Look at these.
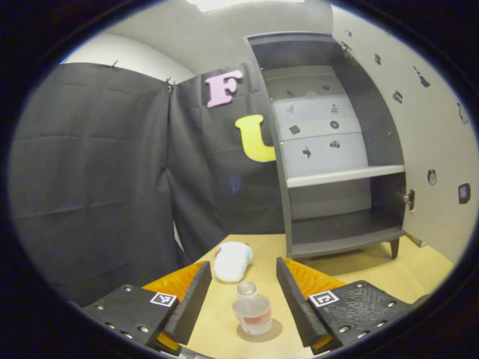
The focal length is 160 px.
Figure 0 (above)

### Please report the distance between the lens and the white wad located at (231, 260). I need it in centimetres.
45.9

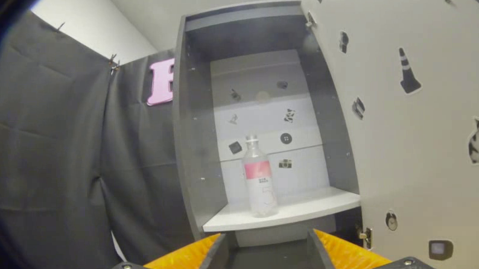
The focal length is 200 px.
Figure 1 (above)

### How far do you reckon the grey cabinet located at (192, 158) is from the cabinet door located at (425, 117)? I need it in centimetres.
44.5

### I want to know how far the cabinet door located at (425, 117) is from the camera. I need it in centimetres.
14.3

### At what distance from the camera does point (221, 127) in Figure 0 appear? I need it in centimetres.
96.9

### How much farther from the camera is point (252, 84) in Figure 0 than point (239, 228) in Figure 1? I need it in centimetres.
54.5

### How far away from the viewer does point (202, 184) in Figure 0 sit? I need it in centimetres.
100.4

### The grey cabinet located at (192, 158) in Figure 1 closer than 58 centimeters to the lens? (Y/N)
Y

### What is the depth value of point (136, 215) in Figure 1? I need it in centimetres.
87.2

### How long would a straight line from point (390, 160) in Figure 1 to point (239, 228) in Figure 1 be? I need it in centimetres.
32.7

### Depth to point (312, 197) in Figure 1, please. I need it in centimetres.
49.2

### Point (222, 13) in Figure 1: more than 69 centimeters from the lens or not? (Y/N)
N

